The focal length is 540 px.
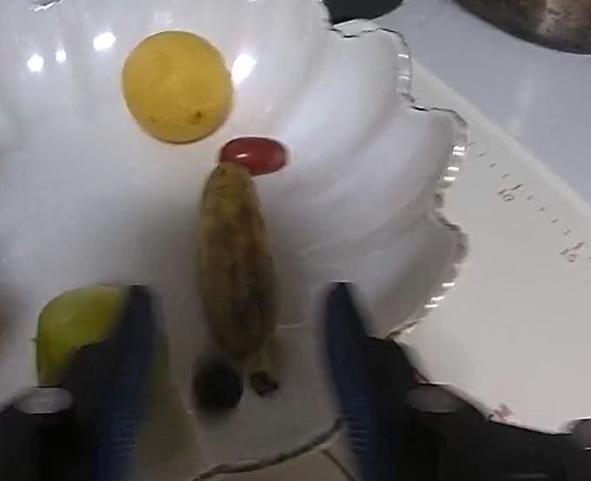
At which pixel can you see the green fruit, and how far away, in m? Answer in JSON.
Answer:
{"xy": [78, 325], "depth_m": 0.159}

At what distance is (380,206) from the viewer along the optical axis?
22.5cm

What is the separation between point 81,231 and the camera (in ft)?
0.792

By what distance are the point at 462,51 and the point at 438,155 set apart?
20.7 cm

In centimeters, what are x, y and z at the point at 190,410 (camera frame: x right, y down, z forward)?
(-3.6, 6.2, 18.5)

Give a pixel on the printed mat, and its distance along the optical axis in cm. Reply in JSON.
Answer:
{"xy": [561, 342], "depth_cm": 22.5}

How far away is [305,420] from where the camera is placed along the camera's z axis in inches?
5.74

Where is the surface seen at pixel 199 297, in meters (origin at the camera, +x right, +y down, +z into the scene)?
(-0.039, 0.024, 0.220)

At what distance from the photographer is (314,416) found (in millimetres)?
144

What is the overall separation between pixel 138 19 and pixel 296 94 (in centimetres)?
10.3

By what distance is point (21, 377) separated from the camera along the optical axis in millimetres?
191

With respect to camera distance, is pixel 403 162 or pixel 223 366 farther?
pixel 403 162

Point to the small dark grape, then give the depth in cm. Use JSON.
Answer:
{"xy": [217, 384], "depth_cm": 18.6}

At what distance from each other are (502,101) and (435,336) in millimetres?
185

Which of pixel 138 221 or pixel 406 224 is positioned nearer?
pixel 406 224

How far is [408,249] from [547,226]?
0.392 feet

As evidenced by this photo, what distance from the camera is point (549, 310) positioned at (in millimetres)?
235

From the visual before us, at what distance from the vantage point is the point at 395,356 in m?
0.101

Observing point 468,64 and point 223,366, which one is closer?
point 223,366

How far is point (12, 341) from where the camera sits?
202 millimetres
